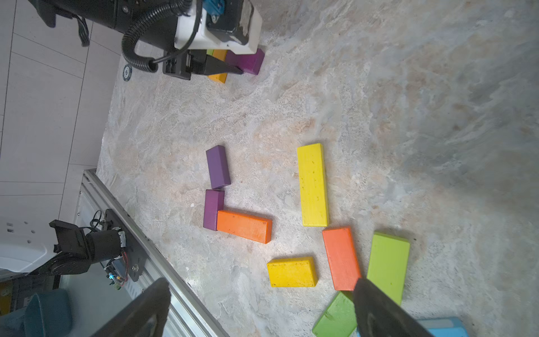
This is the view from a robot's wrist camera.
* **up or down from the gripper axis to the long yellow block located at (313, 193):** down
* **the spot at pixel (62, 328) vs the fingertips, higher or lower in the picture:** lower
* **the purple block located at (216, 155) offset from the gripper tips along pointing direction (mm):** 226
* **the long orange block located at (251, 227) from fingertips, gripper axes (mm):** left by 16, then down by 90, then forward by 148
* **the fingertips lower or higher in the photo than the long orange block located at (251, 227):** lower
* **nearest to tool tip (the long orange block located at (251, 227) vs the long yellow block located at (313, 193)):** long yellow block
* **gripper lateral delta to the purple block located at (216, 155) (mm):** left by 76
